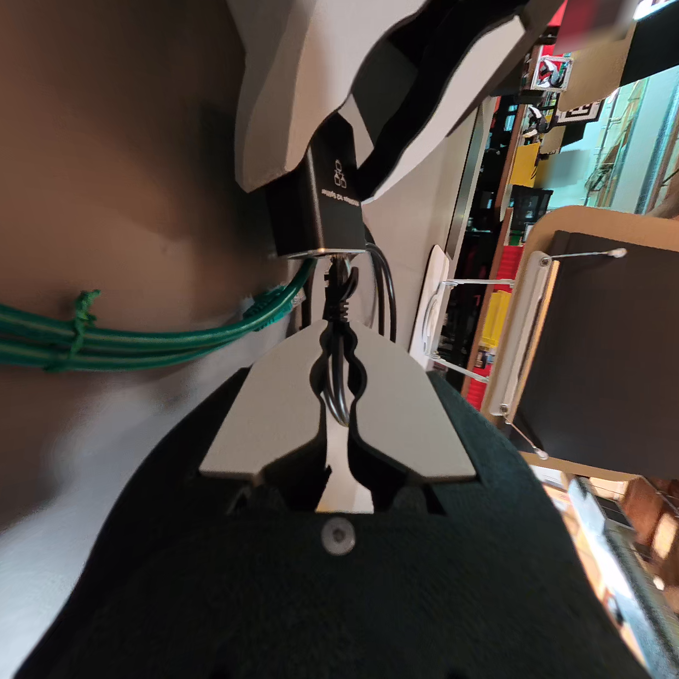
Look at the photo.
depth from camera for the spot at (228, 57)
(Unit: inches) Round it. about 4 inches
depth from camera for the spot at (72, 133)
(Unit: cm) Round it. about 7 centimetres
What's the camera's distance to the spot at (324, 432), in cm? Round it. about 7 centimetres
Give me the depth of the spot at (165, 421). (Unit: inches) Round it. about 5 inches
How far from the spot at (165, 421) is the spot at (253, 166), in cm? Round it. about 10 centimetres
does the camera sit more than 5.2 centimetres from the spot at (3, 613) yes
